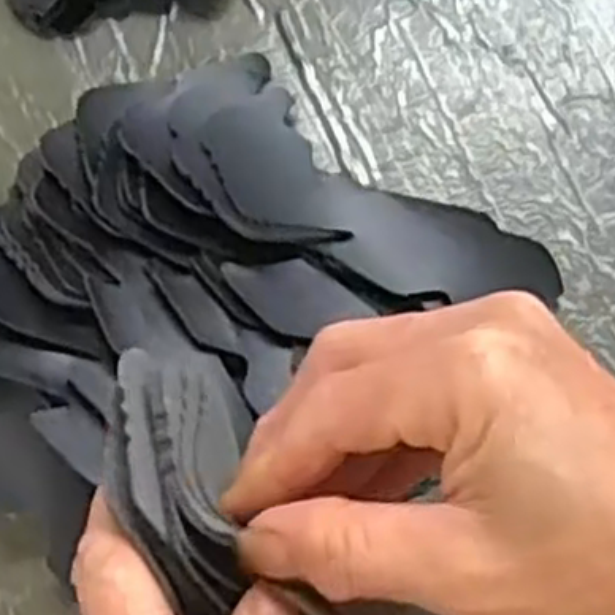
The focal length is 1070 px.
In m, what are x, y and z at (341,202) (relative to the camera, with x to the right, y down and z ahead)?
(0.012, -0.039, 0.392)

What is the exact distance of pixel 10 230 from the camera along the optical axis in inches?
15.27

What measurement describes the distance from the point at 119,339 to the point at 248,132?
9.1cm

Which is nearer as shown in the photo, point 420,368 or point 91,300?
point 420,368

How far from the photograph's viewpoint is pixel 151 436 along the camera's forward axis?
0.909ft

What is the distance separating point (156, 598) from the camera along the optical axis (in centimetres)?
26.3

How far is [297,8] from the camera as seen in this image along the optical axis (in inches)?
16.88

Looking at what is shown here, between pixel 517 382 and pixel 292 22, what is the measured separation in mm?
238

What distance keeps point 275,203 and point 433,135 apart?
0.071 metres

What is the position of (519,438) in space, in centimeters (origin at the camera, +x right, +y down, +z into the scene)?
(4.6, 2.8, 23.4)

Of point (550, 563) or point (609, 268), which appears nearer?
point (550, 563)

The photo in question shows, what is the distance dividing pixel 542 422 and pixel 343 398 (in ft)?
0.158

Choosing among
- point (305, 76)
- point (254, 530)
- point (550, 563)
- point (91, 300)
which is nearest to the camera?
point (550, 563)

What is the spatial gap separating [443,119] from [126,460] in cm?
20.3

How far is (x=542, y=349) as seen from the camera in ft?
0.806

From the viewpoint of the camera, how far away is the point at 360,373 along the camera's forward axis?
0.254m

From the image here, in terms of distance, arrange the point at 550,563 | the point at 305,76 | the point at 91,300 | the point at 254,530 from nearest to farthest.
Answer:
the point at 550,563, the point at 254,530, the point at 91,300, the point at 305,76

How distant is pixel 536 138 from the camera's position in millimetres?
407

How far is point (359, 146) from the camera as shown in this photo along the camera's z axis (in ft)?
1.360

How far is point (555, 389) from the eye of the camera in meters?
0.239

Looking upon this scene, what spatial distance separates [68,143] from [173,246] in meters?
0.057

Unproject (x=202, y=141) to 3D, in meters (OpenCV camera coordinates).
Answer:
(-0.039, -0.061, 0.400)
